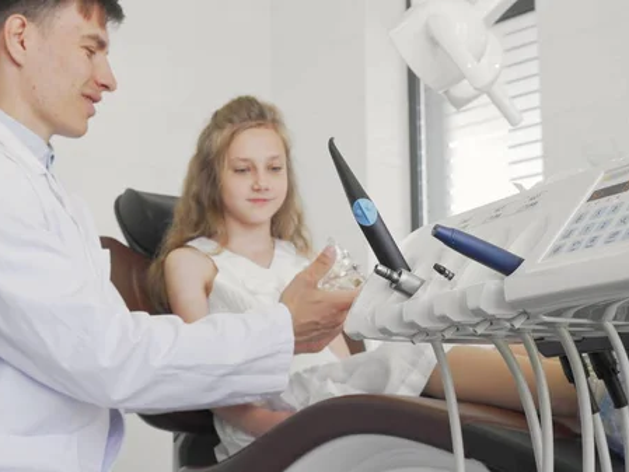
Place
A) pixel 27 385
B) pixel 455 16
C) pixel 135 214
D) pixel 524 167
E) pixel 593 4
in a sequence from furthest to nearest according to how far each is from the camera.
pixel 524 167, pixel 593 4, pixel 135 214, pixel 27 385, pixel 455 16

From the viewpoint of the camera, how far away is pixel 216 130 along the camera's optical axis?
219 cm

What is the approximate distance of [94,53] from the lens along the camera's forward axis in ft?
4.85

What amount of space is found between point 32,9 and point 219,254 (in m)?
0.79

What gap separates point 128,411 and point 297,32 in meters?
2.62

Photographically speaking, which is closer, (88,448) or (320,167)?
(88,448)

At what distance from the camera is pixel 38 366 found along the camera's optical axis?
1.19 metres

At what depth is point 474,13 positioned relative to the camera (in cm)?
103

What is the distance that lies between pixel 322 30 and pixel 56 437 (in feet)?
8.74

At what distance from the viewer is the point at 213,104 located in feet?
11.7

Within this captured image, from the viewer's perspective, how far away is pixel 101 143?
3.23m

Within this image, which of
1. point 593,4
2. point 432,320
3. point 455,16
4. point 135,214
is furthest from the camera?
point 593,4

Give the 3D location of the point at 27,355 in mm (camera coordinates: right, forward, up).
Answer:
(-370, 1188, -154)

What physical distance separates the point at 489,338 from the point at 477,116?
2.92m

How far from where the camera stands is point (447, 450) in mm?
892

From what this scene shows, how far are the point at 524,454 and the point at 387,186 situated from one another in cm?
270

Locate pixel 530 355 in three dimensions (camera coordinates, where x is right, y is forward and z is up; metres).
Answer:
(0.16, 0.68, -0.09)

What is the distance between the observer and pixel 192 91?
3.53 m

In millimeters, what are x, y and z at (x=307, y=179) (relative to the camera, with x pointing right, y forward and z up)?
(-28, 3631, 218)

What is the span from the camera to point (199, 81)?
11.7ft

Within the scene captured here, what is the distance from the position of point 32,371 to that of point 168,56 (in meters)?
2.45

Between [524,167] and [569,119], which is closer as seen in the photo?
[569,119]

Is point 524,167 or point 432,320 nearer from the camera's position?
point 432,320
